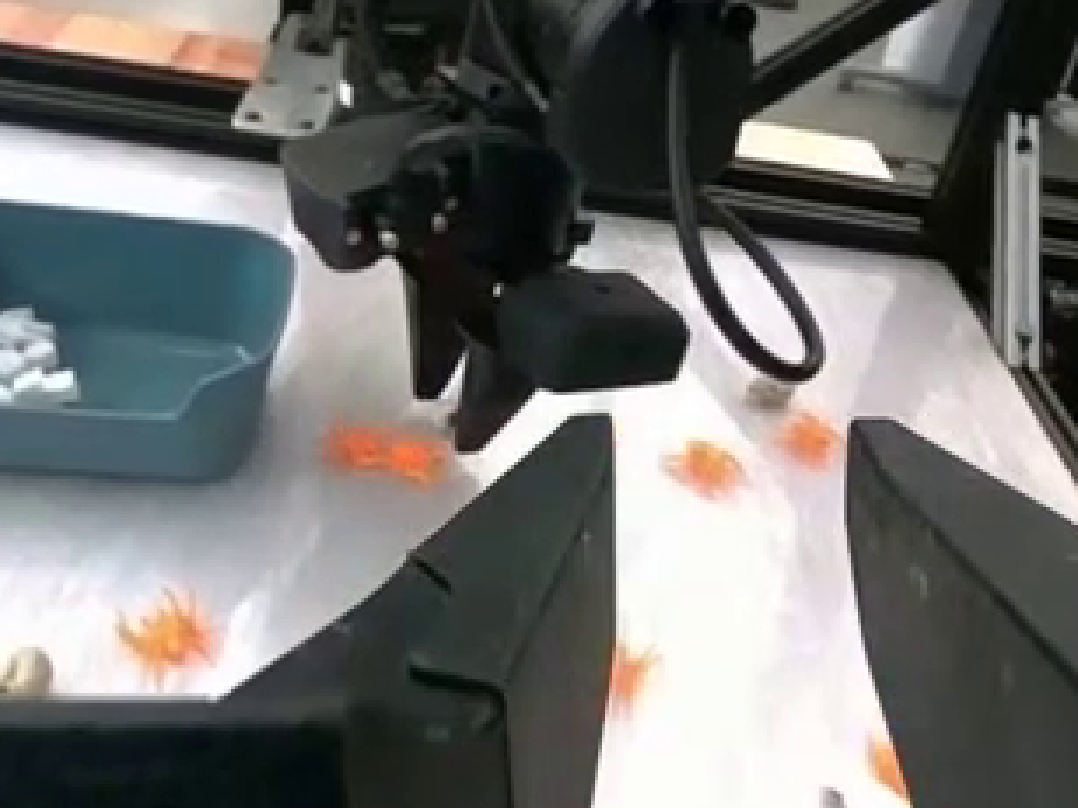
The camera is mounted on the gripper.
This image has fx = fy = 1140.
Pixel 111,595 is 0.0 in above the table.
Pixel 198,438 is 1.1 in above the table.
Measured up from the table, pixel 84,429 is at 1.2 in.
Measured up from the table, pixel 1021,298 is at 0.6 in.
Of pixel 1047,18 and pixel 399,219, pixel 1047,18 is higher.
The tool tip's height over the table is 9.9 in.
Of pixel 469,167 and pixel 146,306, pixel 469,167 is higher.
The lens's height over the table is 12.7 in.
